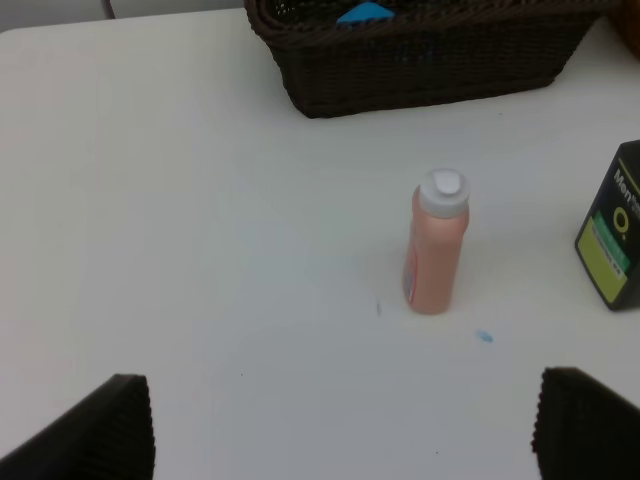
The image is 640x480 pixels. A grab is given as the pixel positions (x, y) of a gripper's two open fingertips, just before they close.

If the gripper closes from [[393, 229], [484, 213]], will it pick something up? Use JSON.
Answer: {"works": true}

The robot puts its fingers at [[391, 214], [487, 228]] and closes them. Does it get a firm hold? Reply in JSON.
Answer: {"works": true}

